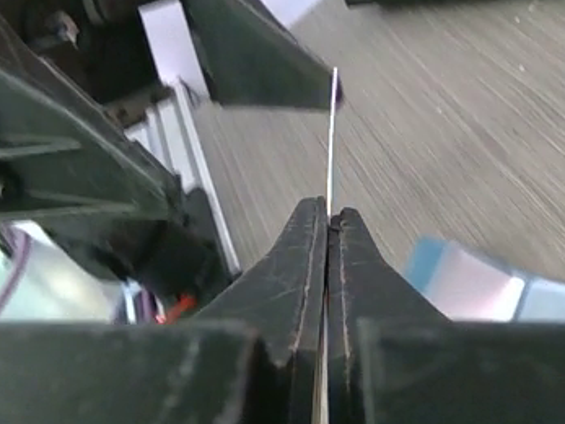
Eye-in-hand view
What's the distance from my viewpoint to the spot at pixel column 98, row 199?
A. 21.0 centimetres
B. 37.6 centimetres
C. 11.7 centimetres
A. 21.0 centimetres

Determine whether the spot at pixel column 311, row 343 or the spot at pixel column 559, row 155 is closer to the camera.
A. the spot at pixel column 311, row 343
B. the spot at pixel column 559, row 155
A. the spot at pixel column 311, row 343

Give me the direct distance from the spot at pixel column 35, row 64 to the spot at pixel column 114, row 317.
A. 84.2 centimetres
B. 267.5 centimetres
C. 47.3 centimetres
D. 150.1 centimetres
C. 47.3 centimetres

